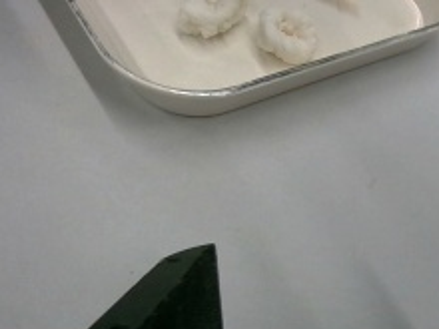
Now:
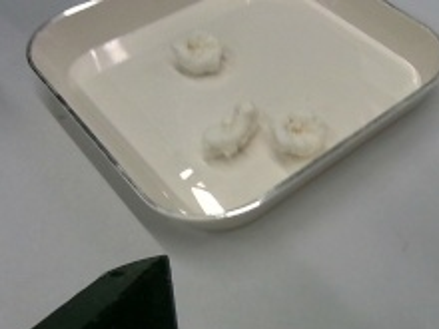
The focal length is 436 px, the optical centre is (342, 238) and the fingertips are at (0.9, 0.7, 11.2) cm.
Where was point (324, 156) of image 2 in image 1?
[312, 62]
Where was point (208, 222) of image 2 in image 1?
[168, 94]
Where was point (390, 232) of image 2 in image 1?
[360, 164]
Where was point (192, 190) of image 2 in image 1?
[154, 59]
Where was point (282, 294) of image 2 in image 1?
[234, 197]
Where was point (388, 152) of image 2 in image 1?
[375, 85]
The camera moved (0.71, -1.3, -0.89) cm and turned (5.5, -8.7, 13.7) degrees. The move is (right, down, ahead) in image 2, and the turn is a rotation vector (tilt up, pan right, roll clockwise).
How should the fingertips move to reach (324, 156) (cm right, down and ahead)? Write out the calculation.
Same point in image 1: (312, 62)
Lens distortion: small
Without the rotation = (312, 62) rotated by (-5.5, 8.7, -13.7) degrees = (343, 113)
Shift in y = 113 − 156 = -43 px
Pixels from centre = 113 − 238 = -125 px
Depth = (focal length × move down − pixels from centre × move ahead) ÷ shift = (436 × (-1.3) − (-125) × (-0.89)) ÷ (-43) = (-566.8 − 111.25) ÷ (-43) = -678.05 ÷ (-43) = 15.8 cm
Right of the camera = (x − centre x) × depth ÷ focal length = (324 − 342) × 15.8 ÷ 436 = -0.7 cm
Down from the camera = (y − centre y) × depth ÷ focal length = (156 − 238) × 15.8 ÷ 436 = -3.0 cm
From the fingertips = (right, down, depth) − fingertips = (-0.7, -3.0, 15.8) − (0.9, 0.7, 11.2) = (-1.6, -3.7, 4.6) cm
Would closing now pinch that exact spot? no
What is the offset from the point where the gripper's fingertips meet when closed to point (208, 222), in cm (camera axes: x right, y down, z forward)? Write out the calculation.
Same point in image 1: (168, 94)
Lens distortion: small
Without the rotation = (168, 94) rotated by (-5.5, 8.7, -13.7) degrees = (221, 179)
Shift in y = 179 − 222 = -43 px
Pixels from centre = 179 − 238 = -59 px
Depth = (focal length × move down − pixels from centre × move ahead) ÷ shift = (436 × (-1.3) − (-59) × (-0.89)) ÷ (-43) = (-566.8 − 52.51) ÷ (-43) = -619.31 ÷ (-43) = 14.4 cm
Right of the camera = (x − centre x) × depth ÷ focal length = (208 − 342) × 14.4 ÷ 436 = -4.4 cm
Down from the camera = (y − centre y) × depth ÷ focal length = (222 − 238) × 14.4 ÷ 436 = -0.5 cm
From the fingertips = (right, down, depth) − fingertips = (-4.4, -0.5, 14.4) − (0.9, 0.7, 11.2) = (-5.3, -1.2, 3.2) cm
Would closing now pinch that exact spot? no
